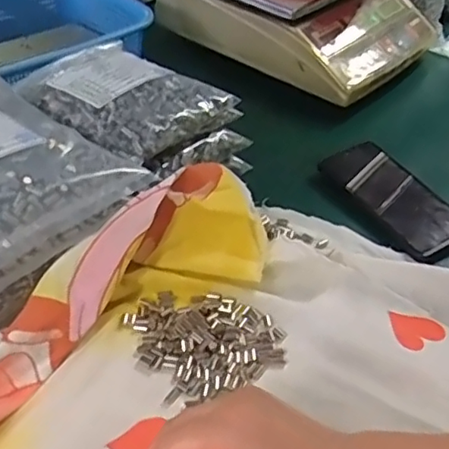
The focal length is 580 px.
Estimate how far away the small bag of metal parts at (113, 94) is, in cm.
55.3
